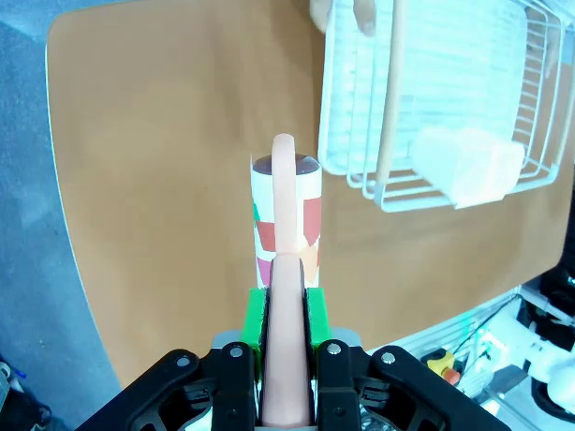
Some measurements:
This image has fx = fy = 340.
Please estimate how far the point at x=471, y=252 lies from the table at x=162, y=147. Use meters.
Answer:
0.598 m
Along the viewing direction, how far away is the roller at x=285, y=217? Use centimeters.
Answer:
The camera is 15.6 cm from the roller at x=285, y=217.
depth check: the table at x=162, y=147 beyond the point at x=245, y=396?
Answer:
Yes
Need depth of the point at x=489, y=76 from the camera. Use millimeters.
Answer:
About 519 mm from the camera.
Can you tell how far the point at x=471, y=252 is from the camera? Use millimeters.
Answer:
622 mm from the camera.
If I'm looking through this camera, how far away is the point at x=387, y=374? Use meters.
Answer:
That's 0.090 m.
